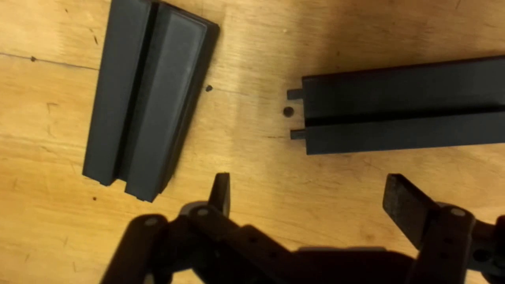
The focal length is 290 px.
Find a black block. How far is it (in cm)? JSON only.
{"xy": [402, 94], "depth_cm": 21.8}
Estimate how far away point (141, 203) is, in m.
0.30
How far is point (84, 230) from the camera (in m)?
0.33
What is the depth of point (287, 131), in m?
0.25
